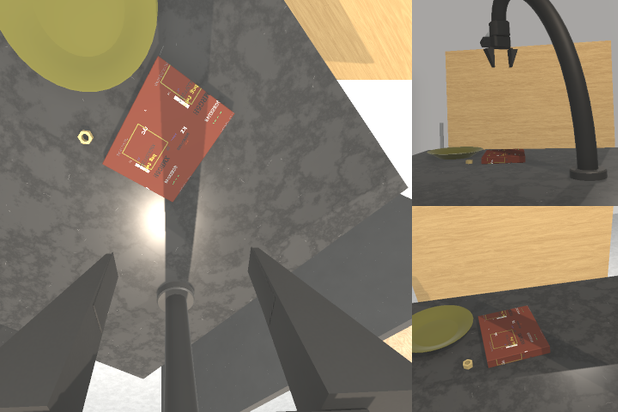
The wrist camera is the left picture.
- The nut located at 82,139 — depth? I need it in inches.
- roughly 14.3 inches
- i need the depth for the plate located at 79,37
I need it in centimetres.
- roughly 30.5 centimetres
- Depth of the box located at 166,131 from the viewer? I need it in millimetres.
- roughly 367 millimetres
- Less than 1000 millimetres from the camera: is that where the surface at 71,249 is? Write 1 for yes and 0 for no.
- 1
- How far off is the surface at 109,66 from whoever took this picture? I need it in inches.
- roughly 12.6 inches
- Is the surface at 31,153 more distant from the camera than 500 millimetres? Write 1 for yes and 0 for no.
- 0
